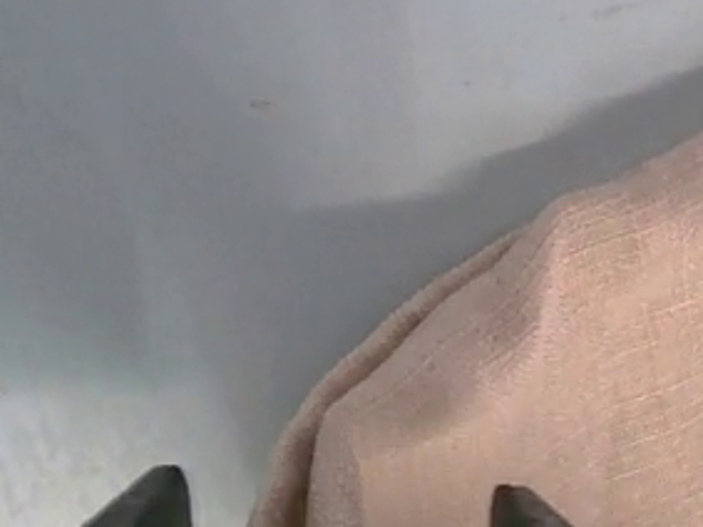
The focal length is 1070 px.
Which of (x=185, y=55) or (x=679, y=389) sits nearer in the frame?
(x=185, y=55)

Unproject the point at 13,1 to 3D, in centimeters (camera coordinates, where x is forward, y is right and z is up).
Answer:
(13.6, -4.2, 3.2)

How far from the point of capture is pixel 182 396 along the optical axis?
162 millimetres

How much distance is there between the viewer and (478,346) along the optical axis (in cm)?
16.6

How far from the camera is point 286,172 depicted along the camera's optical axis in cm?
15.7

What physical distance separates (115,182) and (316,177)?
2.9cm

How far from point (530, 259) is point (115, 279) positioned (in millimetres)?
65

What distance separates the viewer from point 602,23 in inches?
6.65

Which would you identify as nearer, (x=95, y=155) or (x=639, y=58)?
(x=95, y=155)

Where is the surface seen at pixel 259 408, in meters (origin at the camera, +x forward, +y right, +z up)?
(0.167, -0.015, -0.023)

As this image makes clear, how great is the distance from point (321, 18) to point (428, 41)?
0.055 feet

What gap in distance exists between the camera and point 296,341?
0.545 ft

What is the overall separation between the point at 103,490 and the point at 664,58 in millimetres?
112

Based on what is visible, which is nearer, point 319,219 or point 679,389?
point 319,219

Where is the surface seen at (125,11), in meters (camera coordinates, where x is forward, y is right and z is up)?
(0.142, -0.029, 0.032)

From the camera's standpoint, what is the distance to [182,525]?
0.144 m

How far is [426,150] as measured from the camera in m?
0.164

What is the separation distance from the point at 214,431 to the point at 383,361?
0.029m

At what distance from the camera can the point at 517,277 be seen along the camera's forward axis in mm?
171

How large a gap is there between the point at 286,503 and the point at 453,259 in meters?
0.047

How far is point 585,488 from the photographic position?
18.1 centimetres
